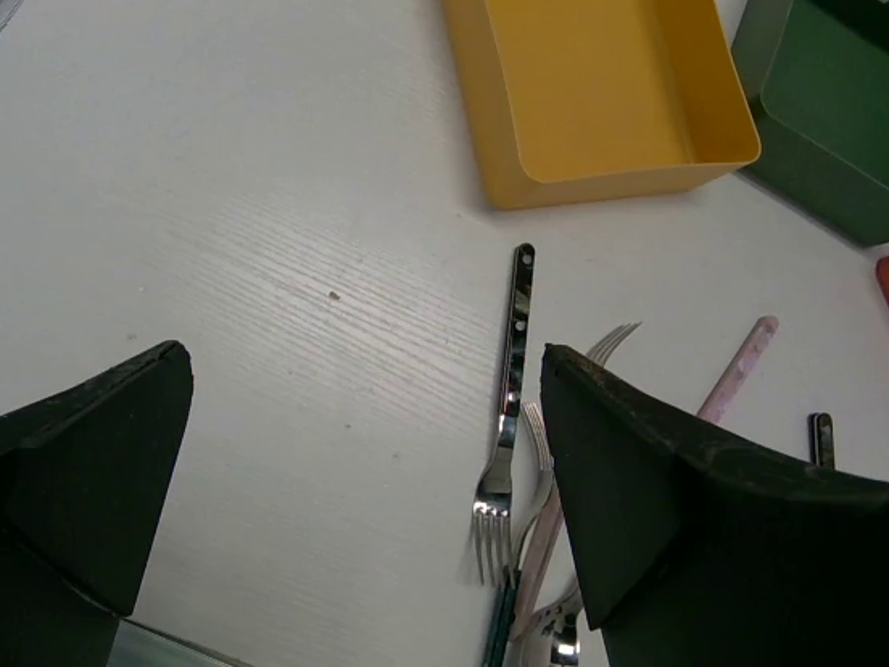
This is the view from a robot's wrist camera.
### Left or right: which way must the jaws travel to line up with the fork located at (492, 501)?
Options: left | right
right

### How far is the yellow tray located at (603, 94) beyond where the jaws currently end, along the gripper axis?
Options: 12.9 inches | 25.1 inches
12.9 inches

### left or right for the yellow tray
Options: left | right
right

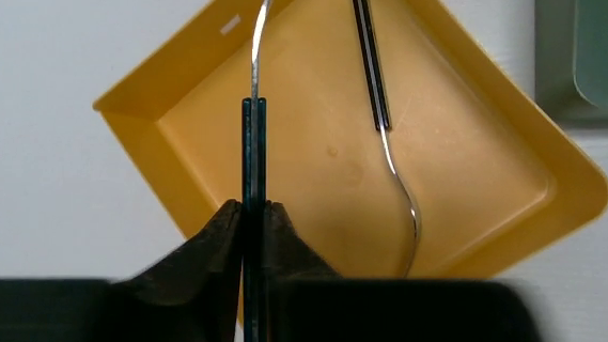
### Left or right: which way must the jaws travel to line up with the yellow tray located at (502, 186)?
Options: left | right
right

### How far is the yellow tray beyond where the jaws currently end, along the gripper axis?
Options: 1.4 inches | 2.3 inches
2.3 inches

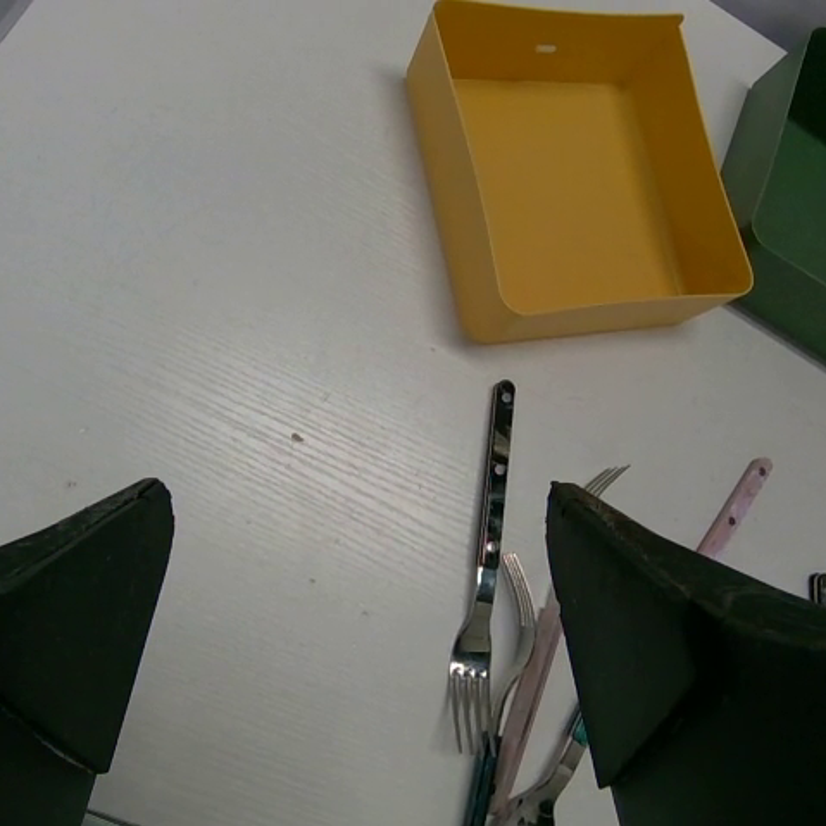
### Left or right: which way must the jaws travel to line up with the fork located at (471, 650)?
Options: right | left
right

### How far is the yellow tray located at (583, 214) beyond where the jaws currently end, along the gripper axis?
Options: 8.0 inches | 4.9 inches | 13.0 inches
13.0 inches

